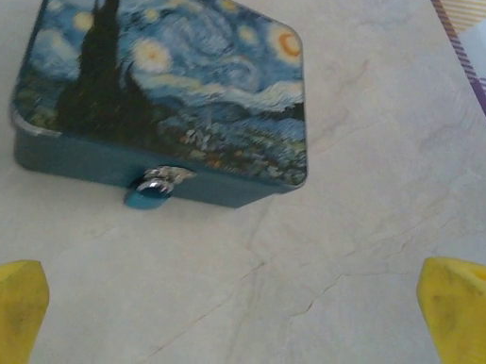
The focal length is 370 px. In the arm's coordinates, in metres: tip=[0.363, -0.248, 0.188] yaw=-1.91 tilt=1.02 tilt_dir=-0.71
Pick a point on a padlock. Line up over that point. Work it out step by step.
Padlock: at (151, 189)
Where the gripper would land: (91, 303)
Gap right in the picture ≈ 0.021 m
Gap up in the picture ≈ 0.066 m
Picture right, in the arm's axes = (cos(yaw), sin(yaw)) = (cos(-1.91), sin(-1.91)) = (-0.333, -0.943)
Picture up, in the arm's axes = (-sin(yaw), cos(yaw)) = (0.943, -0.333)
Move = gap right × picture right + gap up × picture up = 0.021 × (-0.333, -0.943) + 0.066 × (0.943, -0.333) = (0.055, -0.042) m
New position = tip + move = (0.363, -0.248) + (0.055, -0.042) = (0.418, -0.290) m
Length of the move = √(0.055² + (-0.042)²) = 0.069 m
Lined up to begin with (within 0.02 m)? 0.069 ≥ 0.02, so no
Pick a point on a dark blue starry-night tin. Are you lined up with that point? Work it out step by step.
Dark blue starry-night tin: at (168, 72)
Where the gripper would land: (91, 303)
Gap right in the picture ≈ 0.009 m
Gap up in the picture ≈ 0.120 m
Picture right, in the arm's axes = (cos(yaw), sin(yaw)) = (cos(-1.91), sin(-1.91)) = (-0.333, -0.943)
Picture up, in the arm's axes = (-sin(yaw), cos(yaw)) = (0.943, -0.333)
Move = gap right × picture right + gap up × picture up = 0.009 × (-0.333, -0.943) + 0.120 × (0.943, -0.333) = (0.110, -0.048) m
New position = tip + move = (0.363, -0.248) + (0.110, -0.048) = (0.473, -0.296) m
Length of the move = √(0.110² + (-0.048)²) = 0.120 m
Lined up (within 0.02 m)? 0.120 ≥ 0.02, so no
